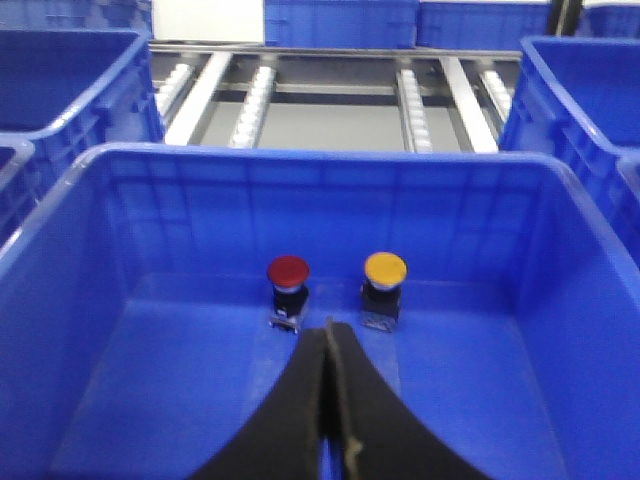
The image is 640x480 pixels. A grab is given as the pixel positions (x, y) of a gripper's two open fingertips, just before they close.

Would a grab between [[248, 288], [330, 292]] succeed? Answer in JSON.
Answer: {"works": true}

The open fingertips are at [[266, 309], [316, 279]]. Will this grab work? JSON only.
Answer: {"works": true}

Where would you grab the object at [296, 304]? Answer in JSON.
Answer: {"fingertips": [[257, 292], [320, 288]]}

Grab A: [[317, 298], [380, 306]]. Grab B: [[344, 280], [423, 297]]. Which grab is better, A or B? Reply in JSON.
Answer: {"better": "B", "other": "finger_hits_object"}

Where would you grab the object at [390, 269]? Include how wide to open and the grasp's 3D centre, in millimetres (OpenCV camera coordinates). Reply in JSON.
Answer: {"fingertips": [[352, 284], [414, 293]], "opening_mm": 59, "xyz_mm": [63, 57, 470]}

